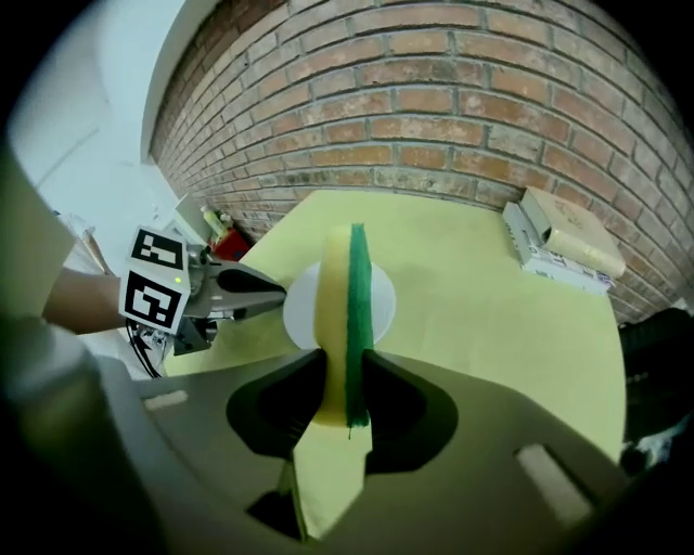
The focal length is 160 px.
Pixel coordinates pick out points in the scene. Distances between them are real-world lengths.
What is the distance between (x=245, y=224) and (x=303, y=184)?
0.644 meters

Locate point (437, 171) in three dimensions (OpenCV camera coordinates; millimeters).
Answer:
(202, -222, 305)

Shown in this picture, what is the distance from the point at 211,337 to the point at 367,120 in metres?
0.483

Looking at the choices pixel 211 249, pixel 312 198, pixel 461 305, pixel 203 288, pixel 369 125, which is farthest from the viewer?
pixel 211 249

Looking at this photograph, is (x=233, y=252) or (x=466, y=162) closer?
(x=466, y=162)

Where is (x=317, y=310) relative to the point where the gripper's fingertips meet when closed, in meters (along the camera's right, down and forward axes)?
(-0.014, -0.026, 0.005)

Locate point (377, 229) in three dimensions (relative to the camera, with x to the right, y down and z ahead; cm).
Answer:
(6.1, -8.3, 31.4)

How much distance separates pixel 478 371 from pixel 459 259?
0.166 metres

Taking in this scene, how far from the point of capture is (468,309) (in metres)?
0.183

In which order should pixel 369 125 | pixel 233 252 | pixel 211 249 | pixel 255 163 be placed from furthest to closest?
1. pixel 233 252
2. pixel 211 249
3. pixel 255 163
4. pixel 369 125

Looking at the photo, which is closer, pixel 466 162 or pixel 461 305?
pixel 461 305

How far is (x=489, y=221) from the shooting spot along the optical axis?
275 mm

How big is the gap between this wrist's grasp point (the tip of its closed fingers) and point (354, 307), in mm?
31

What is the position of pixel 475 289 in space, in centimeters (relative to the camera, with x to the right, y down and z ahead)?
(18.2, 2.6, 19.7)

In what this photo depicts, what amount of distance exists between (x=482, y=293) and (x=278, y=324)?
29.3cm

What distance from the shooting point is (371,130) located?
0.978ft

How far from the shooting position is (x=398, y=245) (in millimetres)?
276

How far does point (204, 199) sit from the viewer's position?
0.949 metres

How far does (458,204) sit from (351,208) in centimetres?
25.4

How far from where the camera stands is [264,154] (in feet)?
1.515

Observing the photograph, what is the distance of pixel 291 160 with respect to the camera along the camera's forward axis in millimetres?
448

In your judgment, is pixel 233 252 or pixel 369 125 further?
pixel 233 252

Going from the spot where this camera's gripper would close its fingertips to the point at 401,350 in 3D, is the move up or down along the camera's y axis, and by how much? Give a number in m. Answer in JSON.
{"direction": "down", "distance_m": 0.038}

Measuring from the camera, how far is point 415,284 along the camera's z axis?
0.732 feet

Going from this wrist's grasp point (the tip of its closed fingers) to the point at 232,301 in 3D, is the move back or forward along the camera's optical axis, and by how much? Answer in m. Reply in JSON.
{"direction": "forward", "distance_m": 0.057}

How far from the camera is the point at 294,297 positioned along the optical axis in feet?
0.768

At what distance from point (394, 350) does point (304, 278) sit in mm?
167
